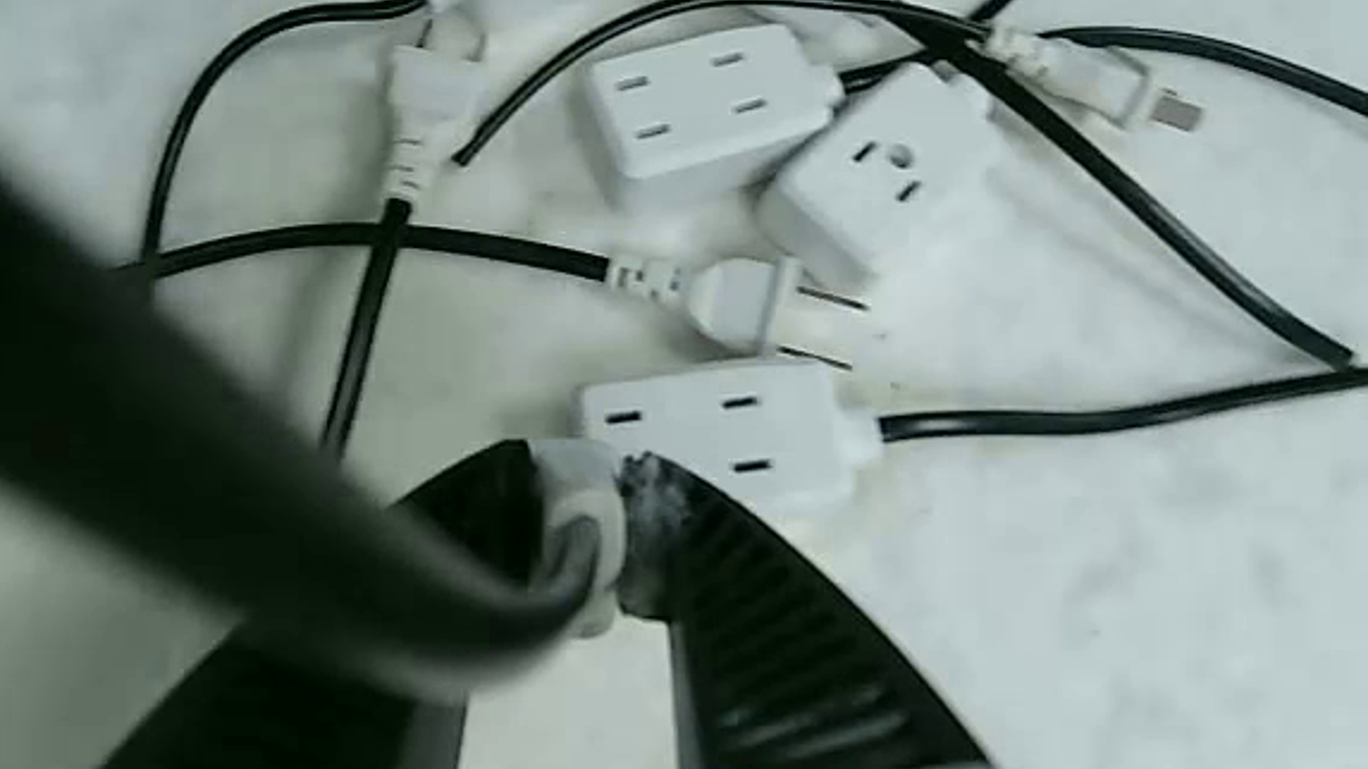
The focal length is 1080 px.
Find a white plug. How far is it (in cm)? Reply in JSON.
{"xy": [695, 115], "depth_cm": 23.1}
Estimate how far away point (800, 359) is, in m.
0.227
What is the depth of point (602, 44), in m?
0.256
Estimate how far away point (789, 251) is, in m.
0.242
